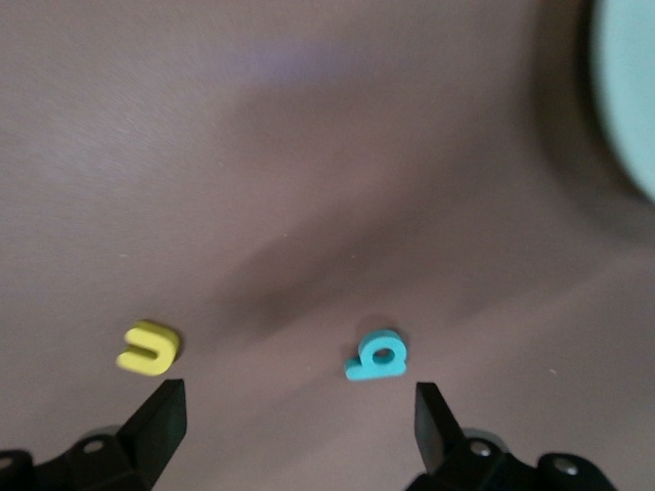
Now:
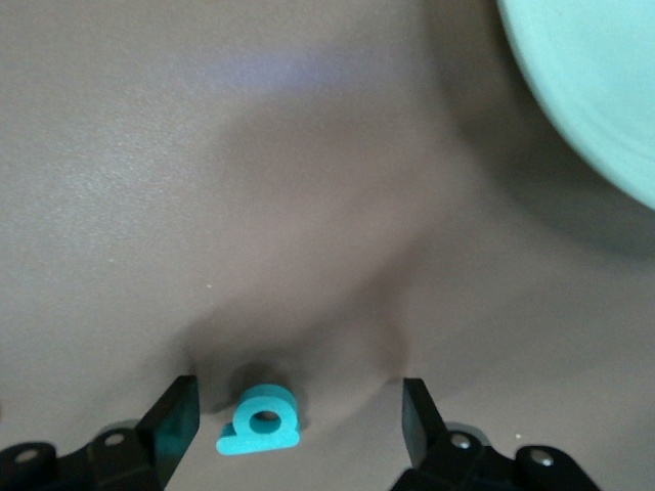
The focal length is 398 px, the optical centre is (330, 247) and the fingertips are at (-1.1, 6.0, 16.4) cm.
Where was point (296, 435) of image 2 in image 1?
[404, 366]
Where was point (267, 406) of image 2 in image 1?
[387, 344]
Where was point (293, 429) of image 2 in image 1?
[402, 361]
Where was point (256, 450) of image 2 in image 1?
[375, 376]
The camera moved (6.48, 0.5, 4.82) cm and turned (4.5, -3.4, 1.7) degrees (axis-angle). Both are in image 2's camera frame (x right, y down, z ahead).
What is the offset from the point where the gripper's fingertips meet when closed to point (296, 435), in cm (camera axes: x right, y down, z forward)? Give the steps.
Match in image 1: (404, 366)
Lens distortion: small
Without the rotation = (404, 366) rotated by (-4.5, 3.4, -1.7) degrees = (435, 400)
Disparity in x = 435 - 296 = 139 px
Pixels from centre = 435 - 330 = 105 px
Depth = (focal length * move right - pixels from centre * move ahead) / disparity = (398 * 6.48 - 105 * 4.82) / 139 = (2579.04 - 506.1) / 139 = 2072.94 / 139 = 14.9 cm
Right of the camera = (x - centre x) * depth / focal length = (296 - 330) * 14.9 / 398 = -1.3 cm
Down from the camera = (y - centre y) * depth / focal length = (435 - 247) * 14.9 / 398 = 7.0 cm
Offset = (right, down, depth) - fingertips = (-1.3, 7.0, 14.9) - (-1.1, 6.0, 16.4) = (-0.2, 1.0, -1.5) cm
Is that point where the fingertips would close? yes
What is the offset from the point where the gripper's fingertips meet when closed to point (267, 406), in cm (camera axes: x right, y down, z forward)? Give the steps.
Match in image 1: (387, 344)
Lens distortion: small
Without the rotation = (387, 344) rotated by (-4.5, 3.4, -1.7) degrees = (416, 377)
Disparity in x = 416 - 267 = 149 px
Pixels from centre = 416 - 330 = 86 px
Depth = (focal length * move right - pixels from centre * move ahead) / disparity = (398 * 6.48 - 86 * 4.82) / 149 = (2579.04 - 414.52) / 149 = 2164.52 / 149 = 14.5 cm
Right of the camera = (x - centre x) * depth / focal length = (267 - 330) * 14.5 / 398 = -2.3 cm
Down from the camera = (y - centre y) * depth / focal length = (406 - 247) * 14.5 / 398 = 5.8 cm
Offset = (right, down, depth) - fingertips = (-2.3, 5.8, 14.5) - (-1.1, 6.0, 16.4) = (-1.2, -0.2, -1.9) cm
Is that point where the fingertips would close? yes
